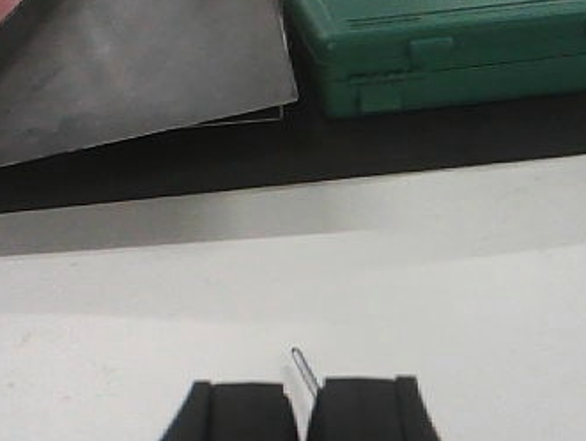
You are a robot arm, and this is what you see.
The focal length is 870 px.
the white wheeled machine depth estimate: No white wheeled machine in view
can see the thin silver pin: Yes
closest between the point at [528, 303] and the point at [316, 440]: The point at [316, 440]
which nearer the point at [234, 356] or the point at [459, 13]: The point at [234, 356]
